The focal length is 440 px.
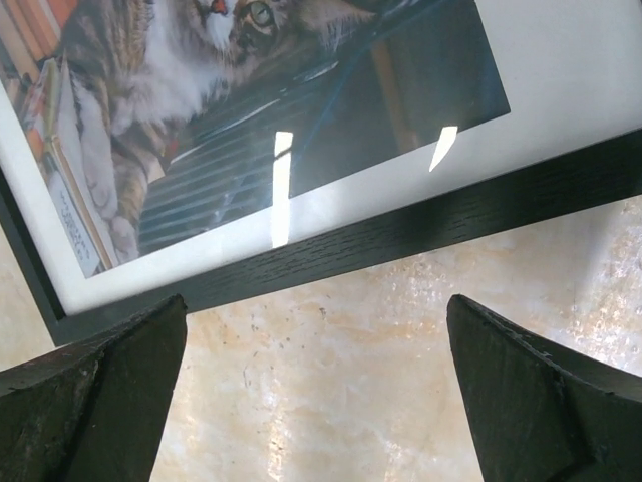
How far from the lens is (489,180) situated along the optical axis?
176 millimetres

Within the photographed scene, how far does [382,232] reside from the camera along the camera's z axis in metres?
0.20

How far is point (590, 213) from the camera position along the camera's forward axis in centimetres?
16.2

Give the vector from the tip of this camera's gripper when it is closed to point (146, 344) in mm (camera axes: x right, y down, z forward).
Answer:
(-44, 6, -35)

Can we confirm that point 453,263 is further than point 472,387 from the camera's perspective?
Yes

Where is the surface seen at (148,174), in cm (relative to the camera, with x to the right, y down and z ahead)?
(-10.7, -4.1, 27.1)

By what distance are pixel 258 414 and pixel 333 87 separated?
20.5 centimetres

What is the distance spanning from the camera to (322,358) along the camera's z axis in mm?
243

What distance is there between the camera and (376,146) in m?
0.20

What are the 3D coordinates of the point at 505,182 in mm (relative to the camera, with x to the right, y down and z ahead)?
(74, -24, 174)

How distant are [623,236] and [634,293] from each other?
0.02 metres

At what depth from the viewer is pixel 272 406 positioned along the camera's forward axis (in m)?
0.27

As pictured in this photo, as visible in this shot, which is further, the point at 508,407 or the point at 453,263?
the point at 453,263

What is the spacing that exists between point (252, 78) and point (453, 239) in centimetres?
12.6

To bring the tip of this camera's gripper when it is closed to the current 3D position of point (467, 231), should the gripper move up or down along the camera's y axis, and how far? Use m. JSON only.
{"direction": "up", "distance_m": 0.026}

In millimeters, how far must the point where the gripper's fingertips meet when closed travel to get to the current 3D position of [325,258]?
77

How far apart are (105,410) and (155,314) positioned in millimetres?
33

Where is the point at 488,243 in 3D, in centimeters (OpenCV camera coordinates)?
(7.1, 0.1, 18.3)

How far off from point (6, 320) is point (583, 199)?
0.49 m

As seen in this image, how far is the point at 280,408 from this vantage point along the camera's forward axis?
27.0 centimetres

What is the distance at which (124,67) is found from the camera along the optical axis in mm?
257

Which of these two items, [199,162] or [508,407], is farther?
[199,162]

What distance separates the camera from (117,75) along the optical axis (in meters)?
0.26

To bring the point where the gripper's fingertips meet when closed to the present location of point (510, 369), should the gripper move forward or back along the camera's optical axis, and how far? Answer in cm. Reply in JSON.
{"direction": "back", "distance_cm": 5.1}

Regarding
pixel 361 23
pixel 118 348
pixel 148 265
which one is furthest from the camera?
pixel 148 265

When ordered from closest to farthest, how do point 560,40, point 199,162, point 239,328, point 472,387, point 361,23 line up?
point 472,387
point 560,40
point 361,23
point 199,162
point 239,328

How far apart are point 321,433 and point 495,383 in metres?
0.18
